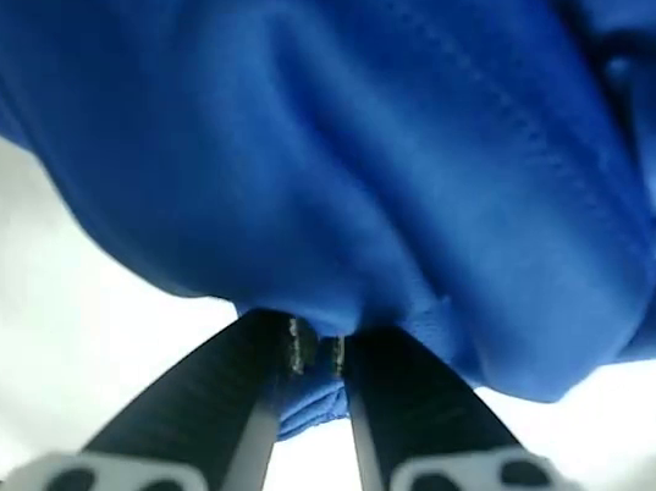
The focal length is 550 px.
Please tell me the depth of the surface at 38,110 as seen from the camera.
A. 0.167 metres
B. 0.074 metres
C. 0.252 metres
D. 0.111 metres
D
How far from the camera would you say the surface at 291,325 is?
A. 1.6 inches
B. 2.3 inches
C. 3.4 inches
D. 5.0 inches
D
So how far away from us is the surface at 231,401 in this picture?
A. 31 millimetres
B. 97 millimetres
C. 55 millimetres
B
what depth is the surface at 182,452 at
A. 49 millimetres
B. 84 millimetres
B
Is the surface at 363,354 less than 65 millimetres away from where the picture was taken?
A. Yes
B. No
B
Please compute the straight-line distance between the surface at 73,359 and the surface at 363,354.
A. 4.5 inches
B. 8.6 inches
A
